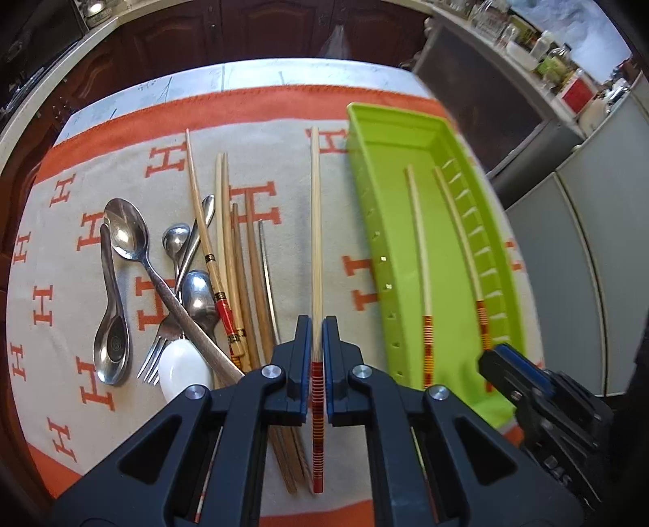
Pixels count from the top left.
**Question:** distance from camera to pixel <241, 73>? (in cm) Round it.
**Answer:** I'd estimate 27cm.

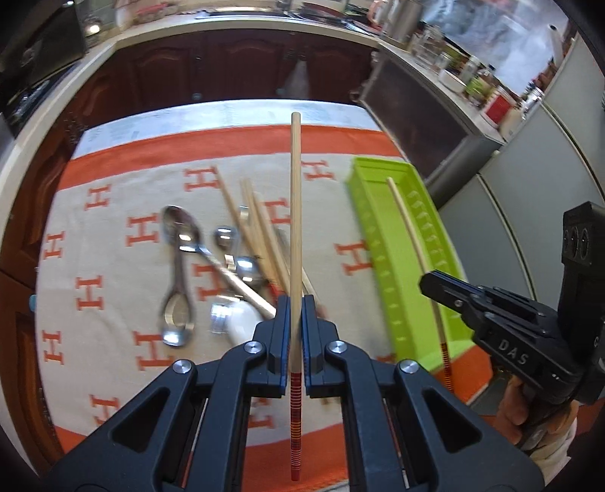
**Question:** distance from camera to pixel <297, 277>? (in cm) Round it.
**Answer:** I'd estimate 12cm.

